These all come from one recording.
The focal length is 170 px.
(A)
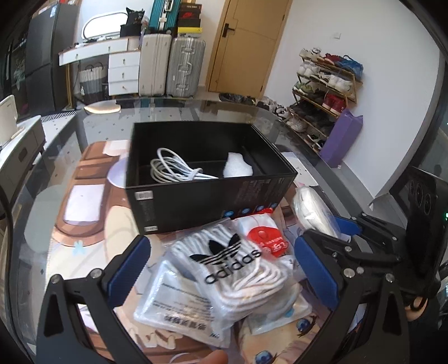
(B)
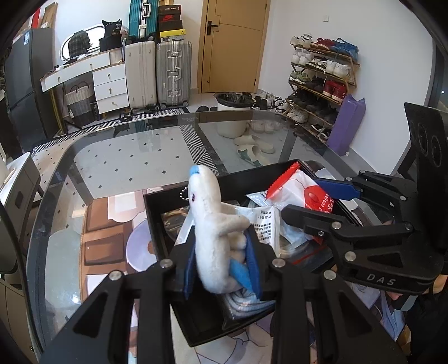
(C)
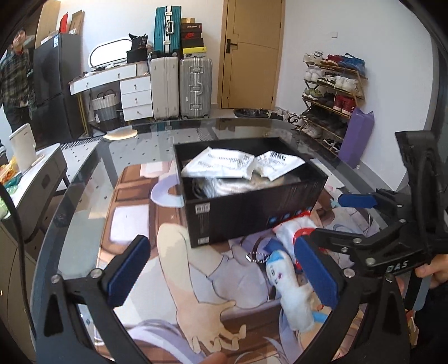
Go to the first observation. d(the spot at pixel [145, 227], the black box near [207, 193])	7.4cm
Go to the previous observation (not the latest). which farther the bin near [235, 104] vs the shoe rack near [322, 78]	The shoe rack
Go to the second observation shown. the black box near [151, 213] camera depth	12.8cm
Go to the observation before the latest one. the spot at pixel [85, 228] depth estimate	17.2cm
